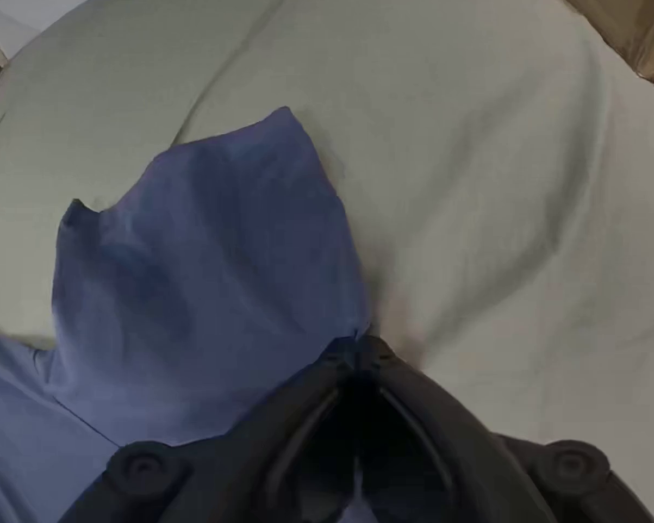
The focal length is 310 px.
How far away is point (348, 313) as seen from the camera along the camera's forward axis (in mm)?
125

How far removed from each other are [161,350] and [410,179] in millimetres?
140

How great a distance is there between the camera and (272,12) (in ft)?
0.708

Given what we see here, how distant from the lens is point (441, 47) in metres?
0.173

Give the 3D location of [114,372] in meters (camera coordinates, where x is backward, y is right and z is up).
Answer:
(-0.120, -0.099, -0.055)

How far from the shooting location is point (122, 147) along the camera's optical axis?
181mm

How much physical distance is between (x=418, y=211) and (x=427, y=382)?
81 mm

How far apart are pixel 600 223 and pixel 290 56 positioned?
0.741 ft

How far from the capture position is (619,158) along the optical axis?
0.127m

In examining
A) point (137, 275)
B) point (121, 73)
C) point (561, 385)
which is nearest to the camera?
point (561, 385)

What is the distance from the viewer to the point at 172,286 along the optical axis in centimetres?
13.3

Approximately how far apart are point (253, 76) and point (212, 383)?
18.8 centimetres

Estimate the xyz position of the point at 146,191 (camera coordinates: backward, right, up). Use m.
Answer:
(-0.145, -0.097, 0.034)

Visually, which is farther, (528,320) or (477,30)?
(477,30)

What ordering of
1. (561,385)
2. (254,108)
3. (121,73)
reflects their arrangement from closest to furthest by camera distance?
(561,385), (254,108), (121,73)

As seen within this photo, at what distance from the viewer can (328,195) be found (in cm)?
14.1

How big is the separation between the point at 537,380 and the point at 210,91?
254mm

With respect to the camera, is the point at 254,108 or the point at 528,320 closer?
the point at 528,320

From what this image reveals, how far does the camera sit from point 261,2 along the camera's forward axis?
0.747 feet

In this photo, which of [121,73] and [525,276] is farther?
[121,73]

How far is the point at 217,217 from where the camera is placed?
0.138m

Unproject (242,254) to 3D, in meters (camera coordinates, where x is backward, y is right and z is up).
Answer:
(-0.135, -0.038, 0.002)

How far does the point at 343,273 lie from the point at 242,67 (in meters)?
0.171
